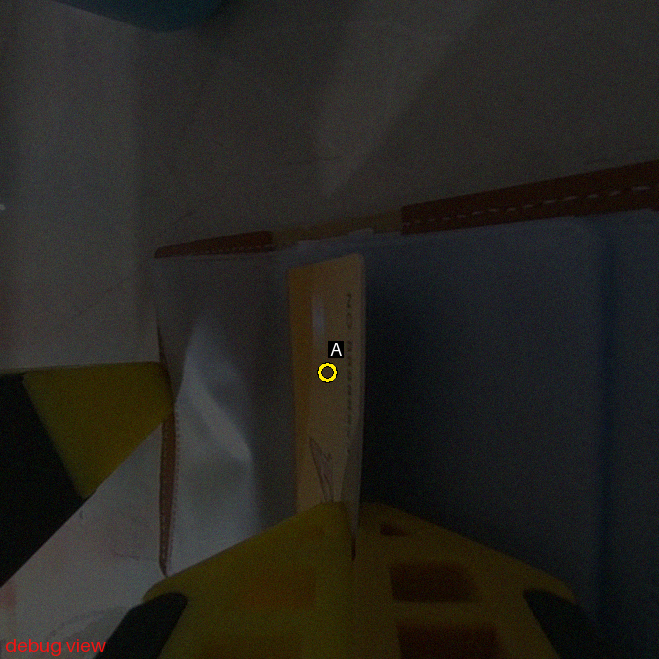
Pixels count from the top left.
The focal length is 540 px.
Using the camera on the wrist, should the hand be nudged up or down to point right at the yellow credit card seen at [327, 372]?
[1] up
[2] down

1

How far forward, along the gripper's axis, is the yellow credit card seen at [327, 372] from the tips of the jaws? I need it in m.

0.018m

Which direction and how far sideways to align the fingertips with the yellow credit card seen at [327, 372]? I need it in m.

0.005m to the left

